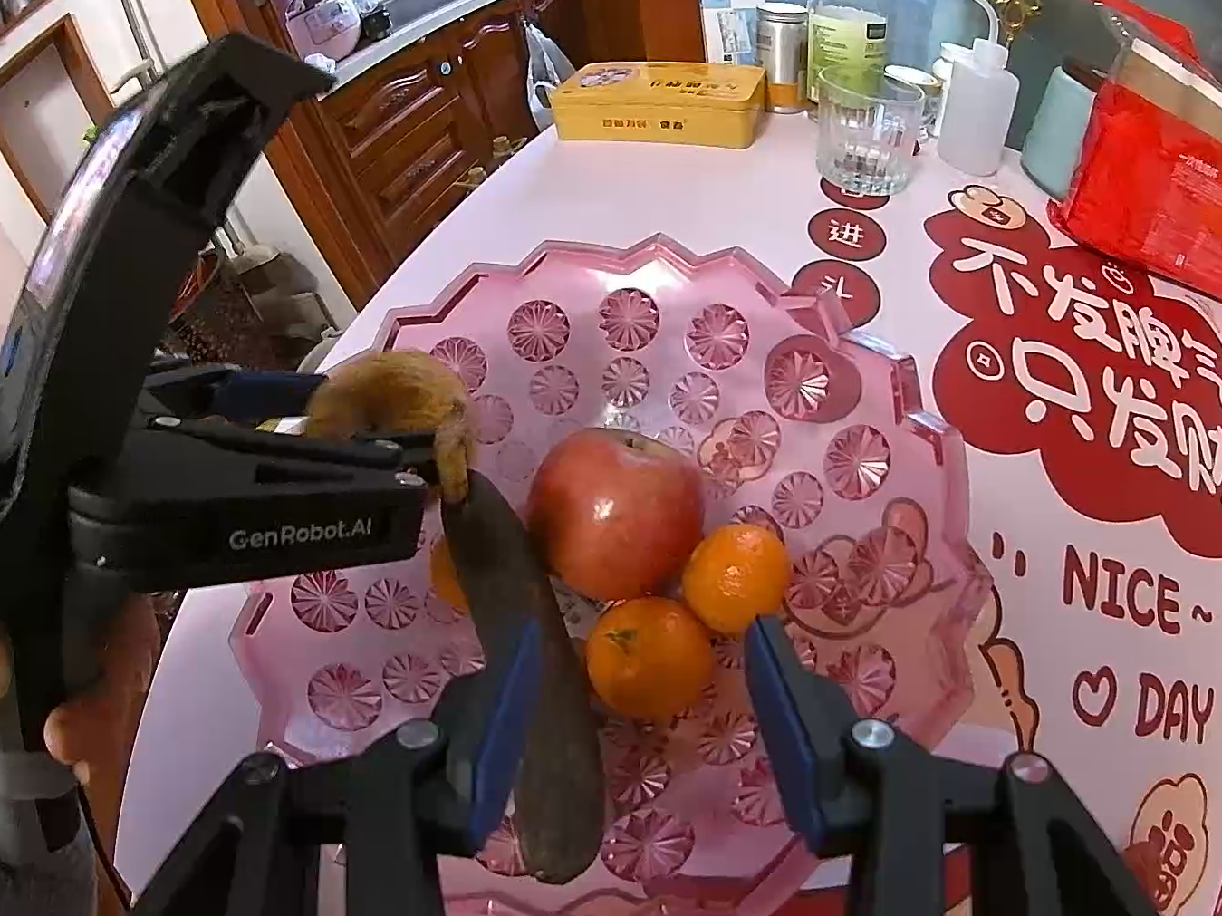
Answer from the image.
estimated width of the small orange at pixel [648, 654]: 4 cm
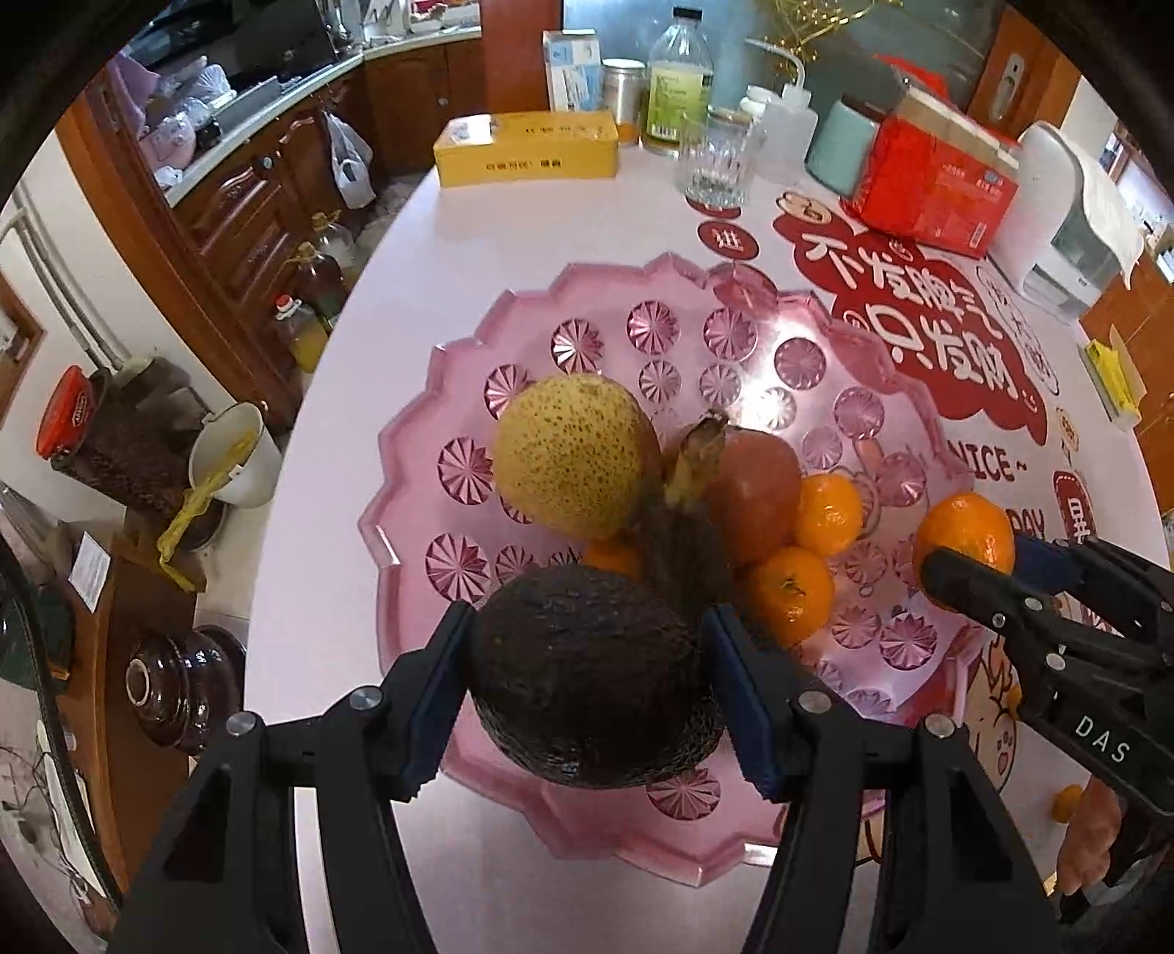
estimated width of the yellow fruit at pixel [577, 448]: 6 cm
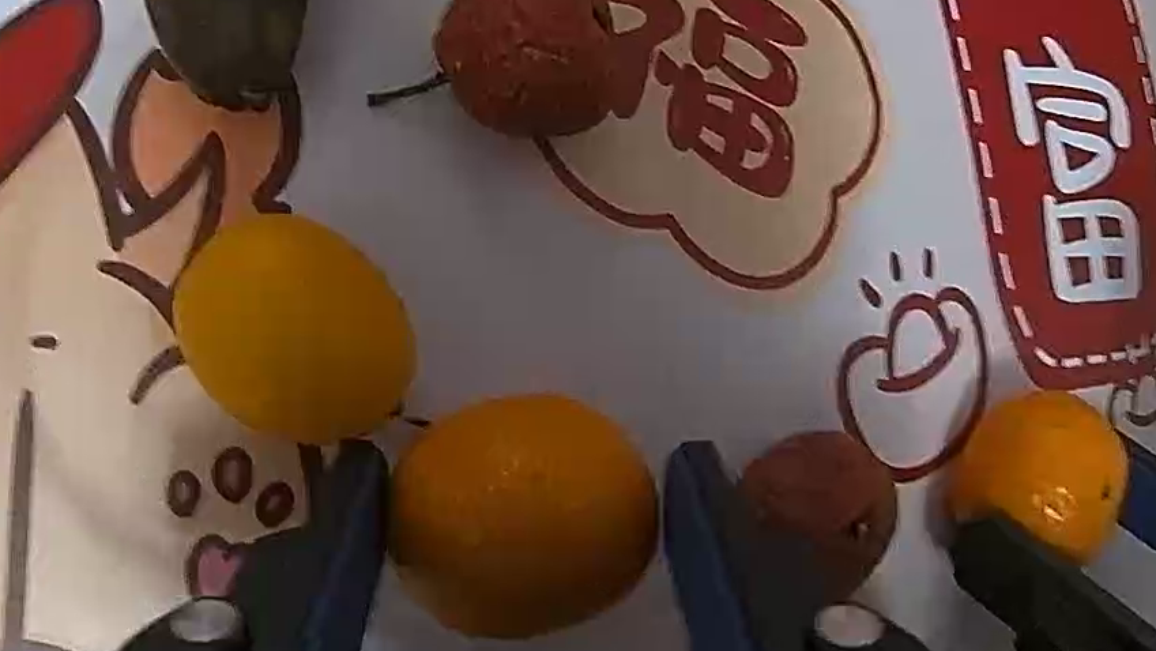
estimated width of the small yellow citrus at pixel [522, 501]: 4 cm
